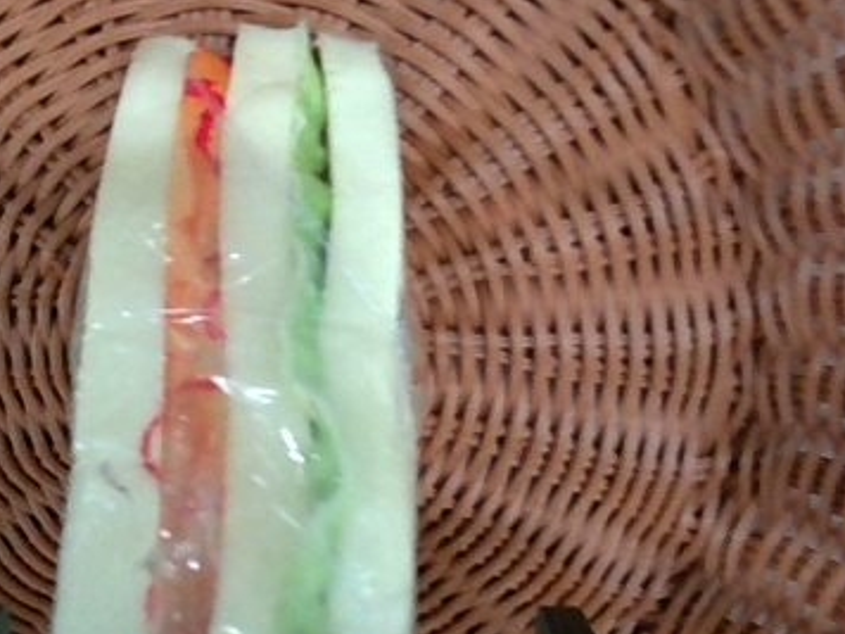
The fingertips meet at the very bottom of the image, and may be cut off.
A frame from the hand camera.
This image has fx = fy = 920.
How far sideways, vertically and forward or back is the sandwich at 250,554 from the tool tip (cm)? Digits only. Count left and up and forward as positive.
=> [0.2, 2.7, -3.2]
